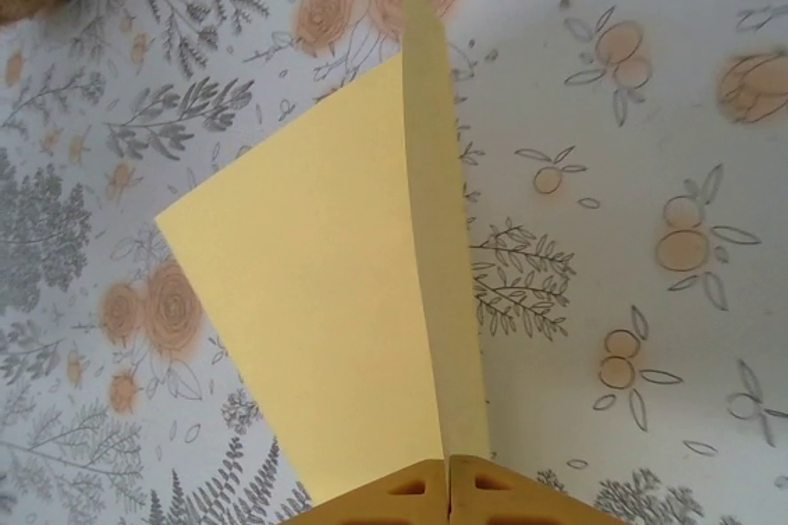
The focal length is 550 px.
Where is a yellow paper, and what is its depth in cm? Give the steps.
Position in the image: (344, 323)
Opposite edges: (181, 265), (466, 231)
Size in pixels = √((466 − 181)² + (265 − 231)²) = 287 px
Real size ≈ 6.8 cm
Depth = focal length × real size / size in pixels = 550 × 6.8 / 287 = 13.0 cm
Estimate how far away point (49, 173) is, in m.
0.31
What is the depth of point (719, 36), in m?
0.14
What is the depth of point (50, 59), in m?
0.31
